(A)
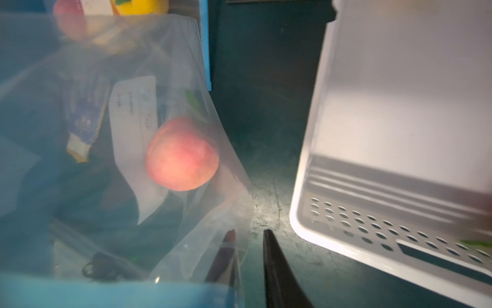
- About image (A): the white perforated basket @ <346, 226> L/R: Right
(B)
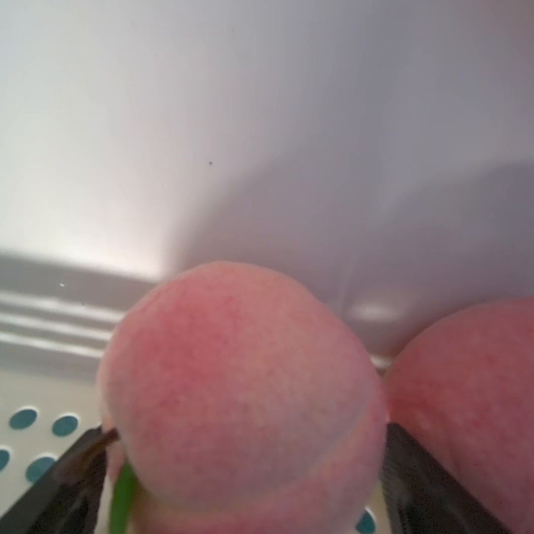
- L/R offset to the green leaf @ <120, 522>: Left: 28 mm
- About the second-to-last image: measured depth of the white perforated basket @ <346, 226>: 162 mm
